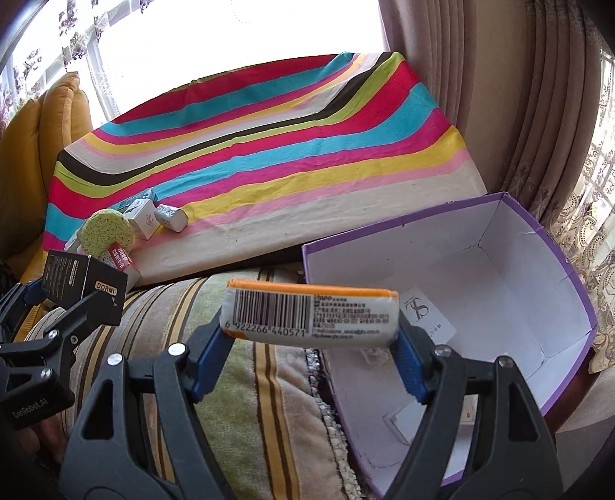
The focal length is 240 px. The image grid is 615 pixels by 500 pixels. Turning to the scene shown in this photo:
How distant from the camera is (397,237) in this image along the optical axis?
26.1cm

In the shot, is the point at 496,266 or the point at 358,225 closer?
the point at 358,225

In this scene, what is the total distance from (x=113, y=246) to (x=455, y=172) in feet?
1.586

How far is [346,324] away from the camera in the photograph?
3.41 inches

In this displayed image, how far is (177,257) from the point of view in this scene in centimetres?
24.5

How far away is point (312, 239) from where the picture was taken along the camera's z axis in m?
0.247

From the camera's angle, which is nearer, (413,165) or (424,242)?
(424,242)

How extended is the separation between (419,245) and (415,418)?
0.705ft

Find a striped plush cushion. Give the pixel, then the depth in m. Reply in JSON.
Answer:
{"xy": [238, 385], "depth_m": 0.115}

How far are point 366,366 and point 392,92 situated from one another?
0.472 m

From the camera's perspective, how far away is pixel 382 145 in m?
0.370

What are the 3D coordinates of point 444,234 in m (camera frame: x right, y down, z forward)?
(0.180, -0.009, 0.285)

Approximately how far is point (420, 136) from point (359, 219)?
0.234 m

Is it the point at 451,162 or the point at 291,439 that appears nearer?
the point at 291,439

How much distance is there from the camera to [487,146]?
65.6 cm

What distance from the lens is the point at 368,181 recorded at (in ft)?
0.991

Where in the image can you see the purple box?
[569, 269]

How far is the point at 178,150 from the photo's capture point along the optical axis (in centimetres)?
48.6

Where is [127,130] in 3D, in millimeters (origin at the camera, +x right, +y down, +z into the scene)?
(-591, -354, 528)
